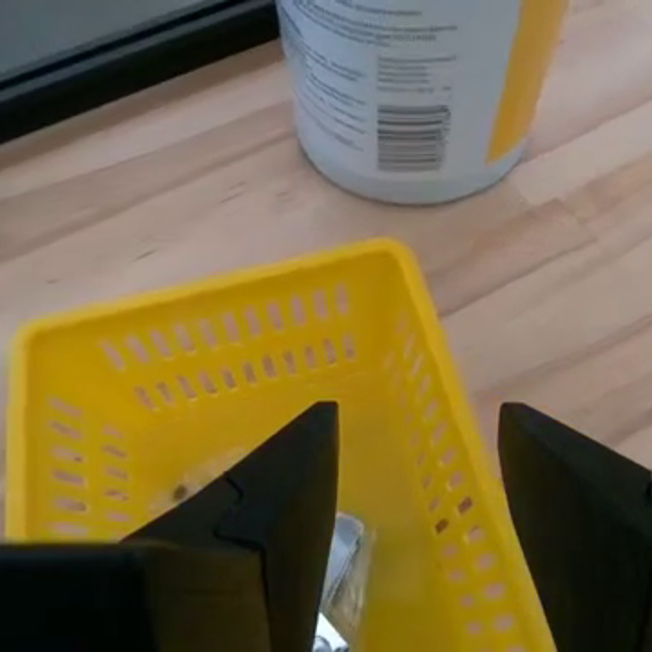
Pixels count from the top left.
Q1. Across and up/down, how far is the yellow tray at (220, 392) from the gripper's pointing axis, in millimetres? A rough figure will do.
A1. 61 mm to the left, 32 mm down

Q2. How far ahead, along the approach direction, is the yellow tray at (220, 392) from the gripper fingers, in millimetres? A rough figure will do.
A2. 83 mm

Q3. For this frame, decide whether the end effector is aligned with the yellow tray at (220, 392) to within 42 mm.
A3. no

